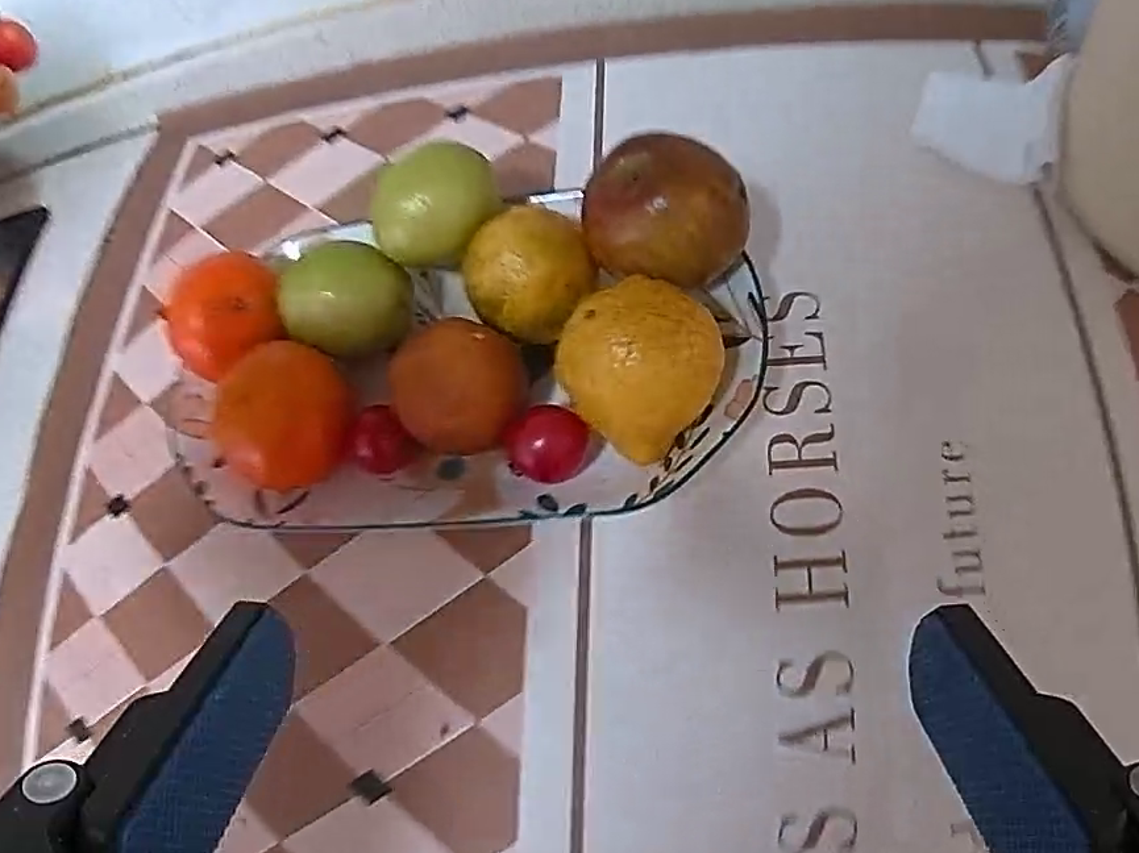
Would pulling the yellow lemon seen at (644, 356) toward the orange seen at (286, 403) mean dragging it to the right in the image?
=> No
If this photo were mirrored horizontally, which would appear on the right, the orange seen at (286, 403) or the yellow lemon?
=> The orange
